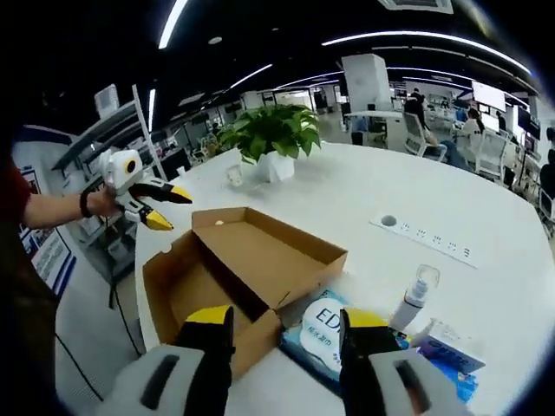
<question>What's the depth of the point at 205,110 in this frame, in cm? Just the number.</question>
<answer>467.1</answer>
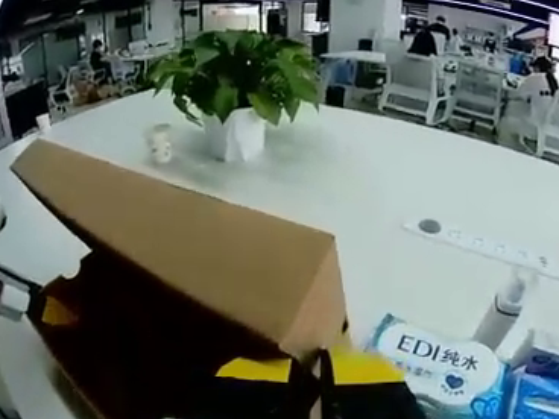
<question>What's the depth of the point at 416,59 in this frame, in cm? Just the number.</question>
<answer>222.7</answer>
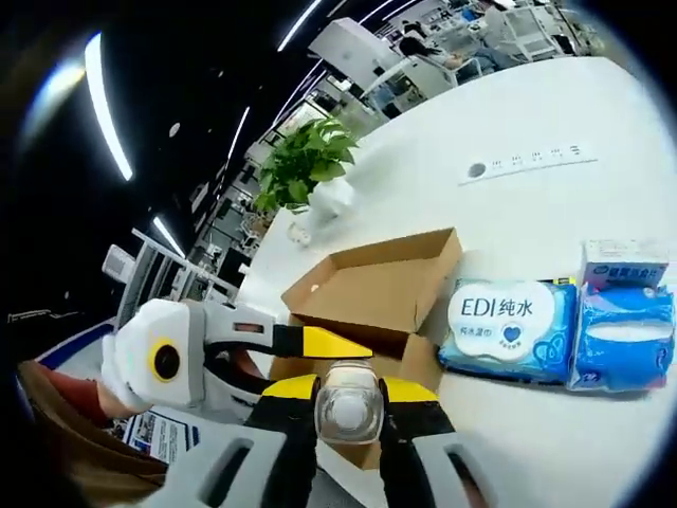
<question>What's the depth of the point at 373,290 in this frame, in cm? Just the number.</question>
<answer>34.3</answer>
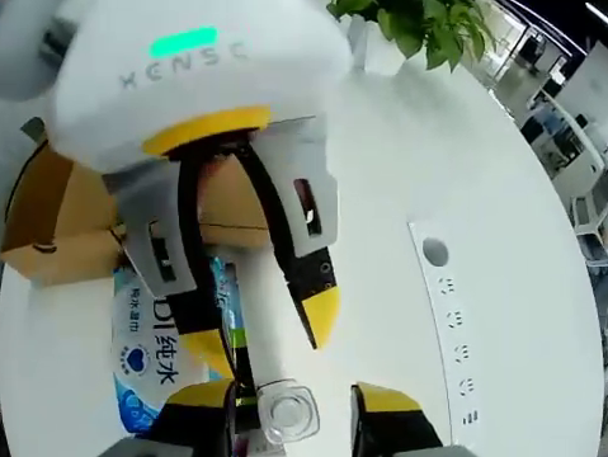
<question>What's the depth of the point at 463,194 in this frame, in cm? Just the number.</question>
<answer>37.2</answer>
